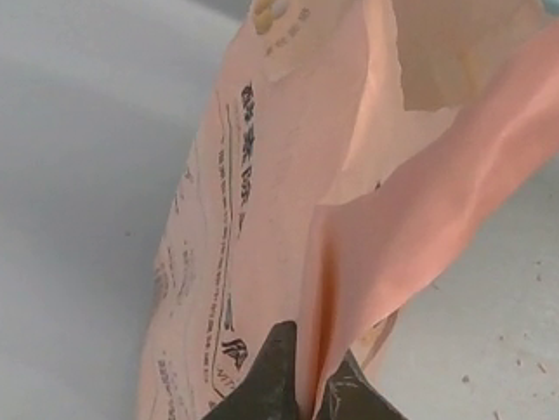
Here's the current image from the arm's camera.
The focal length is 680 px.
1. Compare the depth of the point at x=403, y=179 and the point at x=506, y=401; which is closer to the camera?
The point at x=403, y=179.
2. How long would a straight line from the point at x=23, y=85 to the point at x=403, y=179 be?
399mm.
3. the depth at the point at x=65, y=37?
452mm.
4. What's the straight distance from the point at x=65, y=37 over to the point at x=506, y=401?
354mm.
